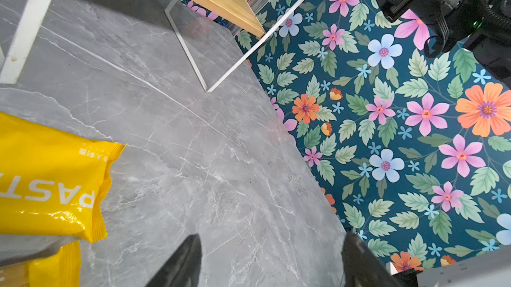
How far in front of the tool tip does the yellow pack @ x=33, y=173 sit along the gripper's pointing direction, ignoring sideways offset in cm? A rough figure will do. Number only. 8
What's the lateral misalignment of the yellow pack @ x=33, y=173 relative to the jaws in cm? A rough figure will do. left: 18
